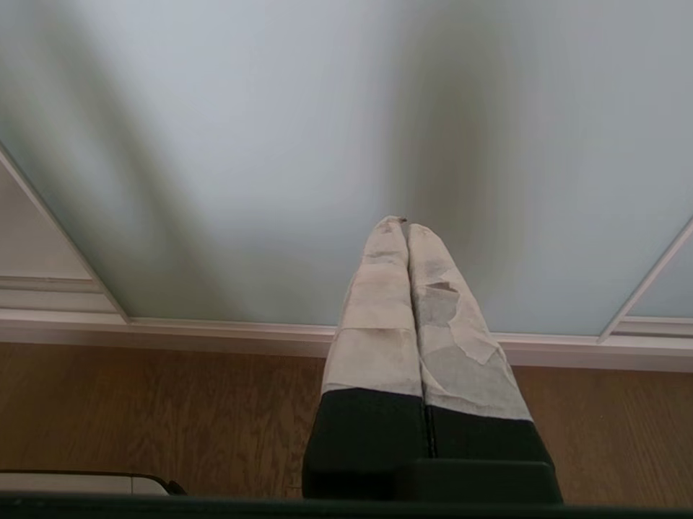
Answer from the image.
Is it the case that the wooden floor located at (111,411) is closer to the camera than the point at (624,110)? No
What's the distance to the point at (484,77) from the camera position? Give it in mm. Around 434mm
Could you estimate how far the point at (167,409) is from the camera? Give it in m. Around 0.831m
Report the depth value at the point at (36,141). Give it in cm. Around 53.9cm
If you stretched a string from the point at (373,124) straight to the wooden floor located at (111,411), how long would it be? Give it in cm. Around 69.6cm
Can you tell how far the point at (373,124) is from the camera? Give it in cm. Around 48.6cm
